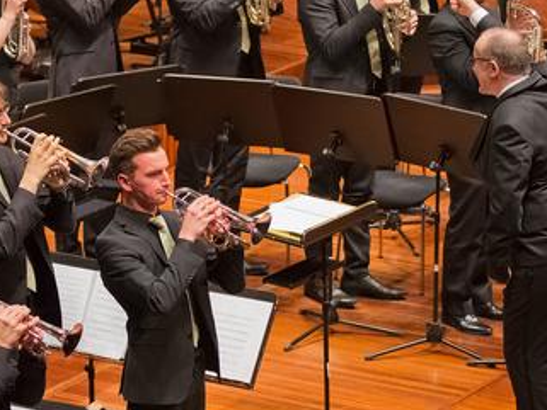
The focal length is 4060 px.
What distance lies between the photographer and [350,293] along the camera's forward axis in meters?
16.5

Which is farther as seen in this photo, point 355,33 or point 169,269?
point 355,33

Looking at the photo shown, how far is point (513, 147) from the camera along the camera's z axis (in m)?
12.5

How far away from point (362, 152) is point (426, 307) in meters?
1.94

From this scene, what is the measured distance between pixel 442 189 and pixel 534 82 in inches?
208

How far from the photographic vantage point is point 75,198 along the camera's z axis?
15.2 m

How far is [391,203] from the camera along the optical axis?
628 inches

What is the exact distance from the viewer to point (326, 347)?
1342cm

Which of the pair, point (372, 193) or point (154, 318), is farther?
point (372, 193)

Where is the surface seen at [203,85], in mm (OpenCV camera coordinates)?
(-254, -433, 14755)

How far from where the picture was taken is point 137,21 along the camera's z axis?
2170cm

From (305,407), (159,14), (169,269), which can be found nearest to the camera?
(169,269)

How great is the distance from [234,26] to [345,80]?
562 millimetres

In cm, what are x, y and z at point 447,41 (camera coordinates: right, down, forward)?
(65, -61, 1525)

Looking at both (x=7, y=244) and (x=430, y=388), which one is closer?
(x=7, y=244)

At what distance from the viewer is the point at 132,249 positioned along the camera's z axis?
36.5 feet

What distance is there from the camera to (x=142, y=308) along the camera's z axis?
11117mm

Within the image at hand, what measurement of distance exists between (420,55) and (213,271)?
5148 mm

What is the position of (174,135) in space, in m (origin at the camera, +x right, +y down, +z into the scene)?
(-0.37, -0.26, 15.01)

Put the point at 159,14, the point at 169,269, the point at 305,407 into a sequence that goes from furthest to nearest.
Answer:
the point at 159,14 → the point at 305,407 → the point at 169,269

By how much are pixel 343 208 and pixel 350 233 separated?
328 cm

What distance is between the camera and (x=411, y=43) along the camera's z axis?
16.8m

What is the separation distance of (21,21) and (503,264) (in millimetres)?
2844
